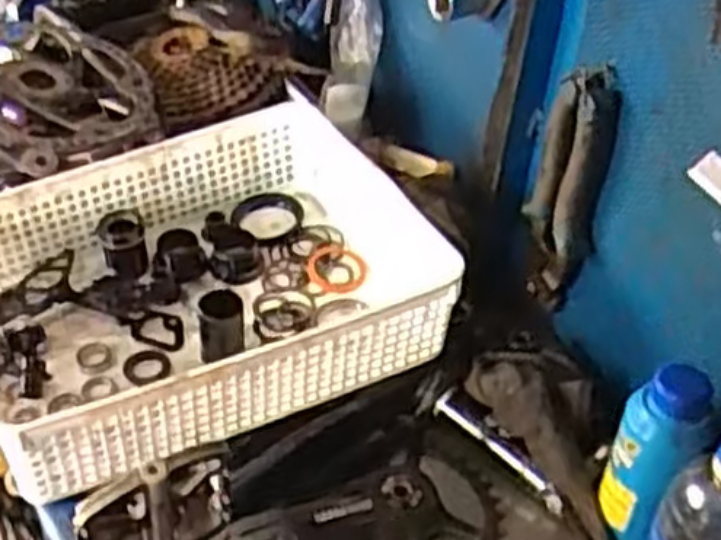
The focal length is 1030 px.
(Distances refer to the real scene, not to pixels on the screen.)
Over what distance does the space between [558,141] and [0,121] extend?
1.449ft

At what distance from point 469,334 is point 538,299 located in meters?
0.07

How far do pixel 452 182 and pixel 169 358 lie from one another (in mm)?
280

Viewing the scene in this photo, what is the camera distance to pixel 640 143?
2.122ft

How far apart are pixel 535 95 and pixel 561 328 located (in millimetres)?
167

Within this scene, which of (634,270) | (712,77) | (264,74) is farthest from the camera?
(264,74)

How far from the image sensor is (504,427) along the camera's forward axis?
0.72 metres

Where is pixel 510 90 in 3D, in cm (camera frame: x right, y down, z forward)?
(10.5, -12.8, 76.7)

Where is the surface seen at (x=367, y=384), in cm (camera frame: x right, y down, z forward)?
(0.3, 7.9, 71.6)

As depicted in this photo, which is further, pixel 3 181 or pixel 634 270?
pixel 3 181

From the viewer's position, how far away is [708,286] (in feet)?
2.12

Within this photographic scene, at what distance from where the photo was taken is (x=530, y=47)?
73.2 cm

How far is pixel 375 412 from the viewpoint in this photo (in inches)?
28.45

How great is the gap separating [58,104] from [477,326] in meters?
0.39

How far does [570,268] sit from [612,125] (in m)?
0.12

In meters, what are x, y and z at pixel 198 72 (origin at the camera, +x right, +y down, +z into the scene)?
(-0.144, -0.176, 0.908)

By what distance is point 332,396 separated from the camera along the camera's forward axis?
705 mm

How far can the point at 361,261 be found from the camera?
0.81 meters

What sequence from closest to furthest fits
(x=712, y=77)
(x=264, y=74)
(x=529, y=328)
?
(x=712, y=77), (x=529, y=328), (x=264, y=74)

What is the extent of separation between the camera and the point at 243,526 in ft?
2.10

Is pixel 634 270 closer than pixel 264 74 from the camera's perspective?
Yes

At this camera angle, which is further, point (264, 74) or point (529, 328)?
point (264, 74)

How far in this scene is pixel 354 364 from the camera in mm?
697
